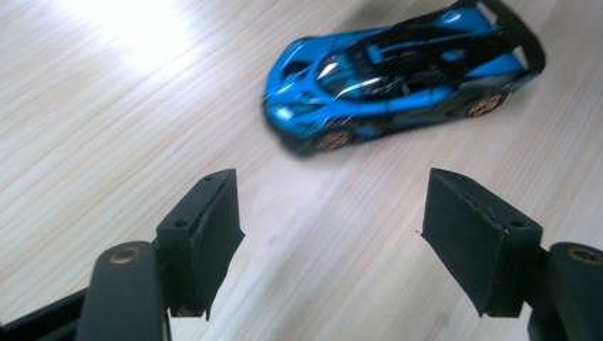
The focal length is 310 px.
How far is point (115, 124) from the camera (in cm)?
18.9
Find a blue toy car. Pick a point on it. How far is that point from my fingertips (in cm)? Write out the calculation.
Where the fingertips would meet: pixel (328, 191), depth ≈ 11.4 cm
Blue toy car: pixel (363, 84), depth ≈ 16.4 cm
Ahead = object depth − fingertip depth = 16.4 − 11.4 = 5.0 cm
Right of the fingertips ≈ 2.3 cm
Down from the fingertips ≈ -5.3 cm
Straight-line distance = √(ahead² + right² + down²) = √(5.0² + 2.3² + (-5.3)²) = 7.6 cm
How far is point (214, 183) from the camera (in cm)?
8.4
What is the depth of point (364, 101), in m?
0.162
